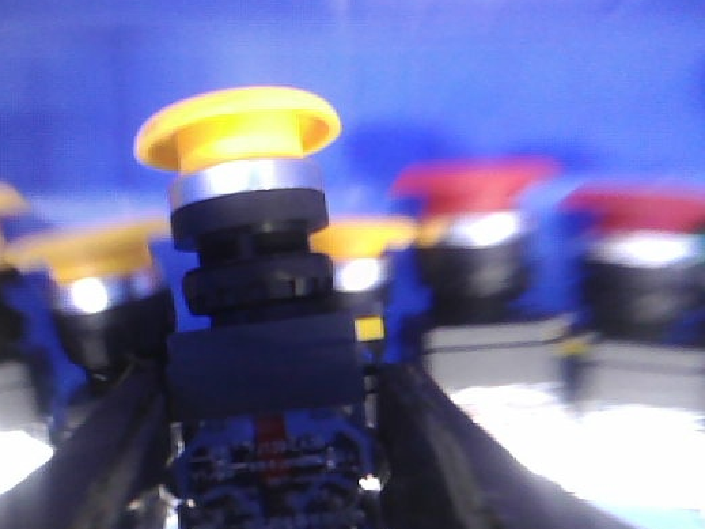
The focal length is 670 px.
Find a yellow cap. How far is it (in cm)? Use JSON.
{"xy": [205, 131], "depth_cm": 12.1}
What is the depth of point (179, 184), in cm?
11.9
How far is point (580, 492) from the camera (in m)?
0.17
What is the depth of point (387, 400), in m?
0.10
